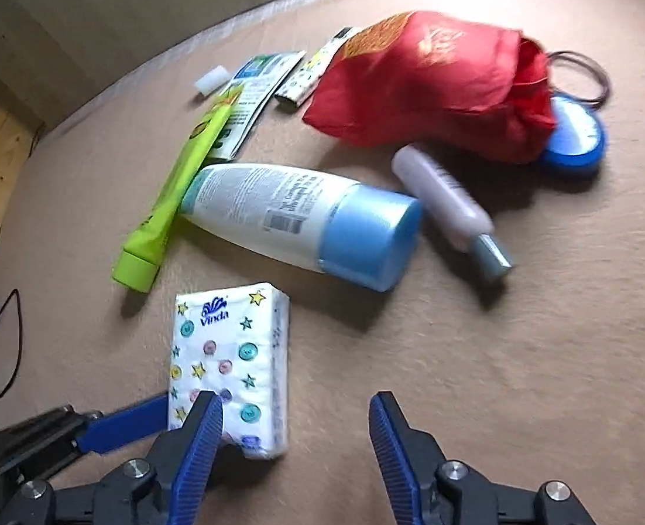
Is the surface at column 364, row 166 farther from the camera than the surface at column 64, row 269, or is it the other way around? Reply in plain English.
That would be the surface at column 64, row 269.
Which object has the greater depth, the surface at column 444, row 197 or the surface at column 282, row 103? Reply in plain English.
The surface at column 282, row 103, by depth.
So how far away from us is the surface at column 347, row 216 in this picture (mm)? Reply in plain English.
It's roughly 143 mm from the lens.
I want to know how far the surface at column 75, row 43 is from the camera. [mm] Reply in plain English.
It's about 350 mm away.
Judge whether the surface at column 505, row 31 lies more than 90 mm away from the camera. Reply YES or NO.
YES.
Measure the straight-line distance from the surface at column 444, row 197 to the surface at column 505, row 31. [mm] Reply in plain English.
Close to 101 mm.
